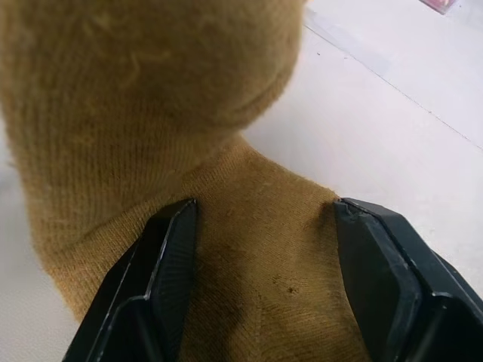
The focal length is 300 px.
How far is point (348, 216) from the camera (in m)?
0.09
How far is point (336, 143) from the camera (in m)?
0.14
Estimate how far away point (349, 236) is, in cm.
8.2
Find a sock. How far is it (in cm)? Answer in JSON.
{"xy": [163, 142], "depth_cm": 7.5}
